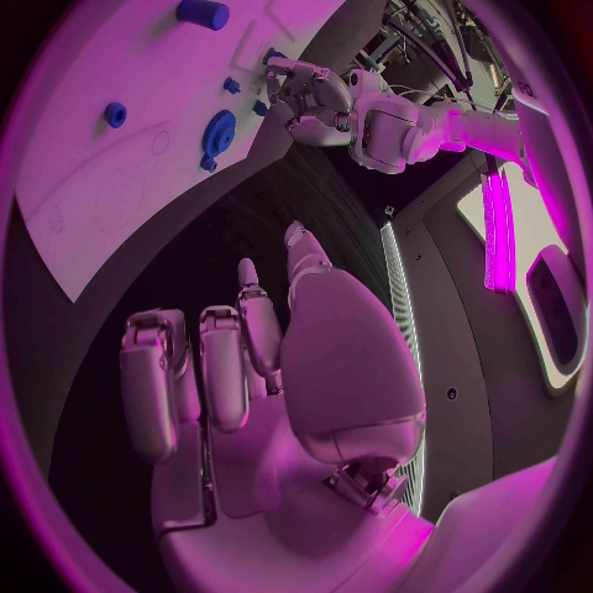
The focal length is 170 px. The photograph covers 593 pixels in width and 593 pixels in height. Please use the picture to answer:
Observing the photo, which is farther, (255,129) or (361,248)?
(361,248)

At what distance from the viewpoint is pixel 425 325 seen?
46.63 inches

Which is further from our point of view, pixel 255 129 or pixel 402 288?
pixel 402 288

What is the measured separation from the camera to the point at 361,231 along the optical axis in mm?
1805

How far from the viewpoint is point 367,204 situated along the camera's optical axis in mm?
2194

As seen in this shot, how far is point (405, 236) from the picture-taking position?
6.151ft

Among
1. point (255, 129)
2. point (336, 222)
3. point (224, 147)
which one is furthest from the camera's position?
point (336, 222)

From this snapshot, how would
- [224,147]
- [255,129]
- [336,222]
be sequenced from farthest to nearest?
[336,222]
[255,129]
[224,147]

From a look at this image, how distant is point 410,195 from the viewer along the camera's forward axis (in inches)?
78.67

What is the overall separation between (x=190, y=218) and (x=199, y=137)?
160 millimetres

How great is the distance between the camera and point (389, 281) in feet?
5.805

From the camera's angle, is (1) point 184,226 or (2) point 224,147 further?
(1) point 184,226

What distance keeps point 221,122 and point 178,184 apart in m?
0.090

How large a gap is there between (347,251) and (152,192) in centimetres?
143.8

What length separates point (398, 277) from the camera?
1.689m

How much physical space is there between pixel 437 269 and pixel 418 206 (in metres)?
1.107

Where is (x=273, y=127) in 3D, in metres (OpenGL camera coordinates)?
(-0.050, 0.360, -0.356)

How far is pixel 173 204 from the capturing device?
208 mm

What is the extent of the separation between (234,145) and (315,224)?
39.92 inches

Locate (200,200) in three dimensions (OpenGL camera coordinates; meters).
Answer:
(-0.186, 0.155, -0.286)

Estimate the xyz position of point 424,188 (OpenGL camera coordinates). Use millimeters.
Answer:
(2043, 1338, -1887)

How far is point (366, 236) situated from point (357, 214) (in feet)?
0.971

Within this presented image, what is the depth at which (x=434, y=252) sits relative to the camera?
1.408 m
